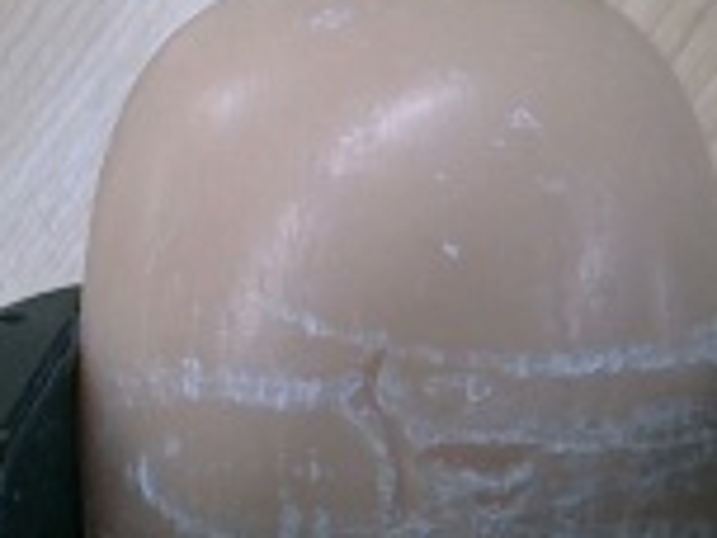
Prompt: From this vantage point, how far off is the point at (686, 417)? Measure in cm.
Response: It's 7.3 cm away.

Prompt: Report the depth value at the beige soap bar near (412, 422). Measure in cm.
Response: Close to 6.7 cm.

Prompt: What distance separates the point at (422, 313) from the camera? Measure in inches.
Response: Looks like 2.6 in.

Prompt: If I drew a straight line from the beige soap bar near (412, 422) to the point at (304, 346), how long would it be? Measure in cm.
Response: Close to 0.9 cm.

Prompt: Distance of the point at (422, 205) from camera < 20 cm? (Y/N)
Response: Y

